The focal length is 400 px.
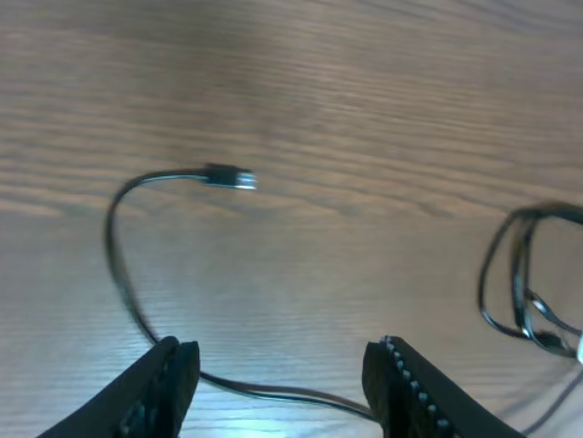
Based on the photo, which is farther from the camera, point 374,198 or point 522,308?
point 522,308

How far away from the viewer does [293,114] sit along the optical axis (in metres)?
0.345

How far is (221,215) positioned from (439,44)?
26.9 cm

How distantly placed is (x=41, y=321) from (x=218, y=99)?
220mm

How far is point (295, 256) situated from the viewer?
13.37 inches

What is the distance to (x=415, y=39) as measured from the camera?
1.245 feet

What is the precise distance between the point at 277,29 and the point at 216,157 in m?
0.126

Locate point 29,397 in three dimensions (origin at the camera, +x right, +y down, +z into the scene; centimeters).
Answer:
(-19.3, 13.1, 28.4)

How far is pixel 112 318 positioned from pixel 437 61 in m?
0.372

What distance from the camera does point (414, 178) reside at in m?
0.372

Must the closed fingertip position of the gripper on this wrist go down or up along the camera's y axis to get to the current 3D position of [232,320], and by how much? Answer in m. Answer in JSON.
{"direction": "down", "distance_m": 0.049}

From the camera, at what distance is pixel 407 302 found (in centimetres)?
36.4

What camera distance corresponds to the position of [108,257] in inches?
11.88

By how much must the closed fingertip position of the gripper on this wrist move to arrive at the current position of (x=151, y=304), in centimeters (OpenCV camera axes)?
(-10.8, 3.4, 21.3)

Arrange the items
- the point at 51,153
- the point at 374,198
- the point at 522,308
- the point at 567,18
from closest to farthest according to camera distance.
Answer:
the point at 51,153, the point at 374,198, the point at 522,308, the point at 567,18

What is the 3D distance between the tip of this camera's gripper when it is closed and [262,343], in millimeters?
245

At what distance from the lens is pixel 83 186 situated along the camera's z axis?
299 mm

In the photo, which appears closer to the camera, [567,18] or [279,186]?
[279,186]

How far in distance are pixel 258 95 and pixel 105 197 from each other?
5.92 inches

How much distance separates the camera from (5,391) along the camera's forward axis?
28.0 cm

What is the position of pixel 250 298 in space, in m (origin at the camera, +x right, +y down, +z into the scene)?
(-0.034, 0.066, 0.328)

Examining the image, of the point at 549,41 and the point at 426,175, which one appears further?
the point at 549,41

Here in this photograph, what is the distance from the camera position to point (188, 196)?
319 millimetres

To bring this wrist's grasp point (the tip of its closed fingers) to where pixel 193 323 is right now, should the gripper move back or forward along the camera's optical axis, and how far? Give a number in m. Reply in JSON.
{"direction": "forward", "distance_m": 0.220}

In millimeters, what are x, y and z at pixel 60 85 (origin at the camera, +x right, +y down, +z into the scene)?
(-178, -102, 298)

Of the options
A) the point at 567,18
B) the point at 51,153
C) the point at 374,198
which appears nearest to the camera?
the point at 51,153

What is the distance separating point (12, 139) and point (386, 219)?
0.311 metres
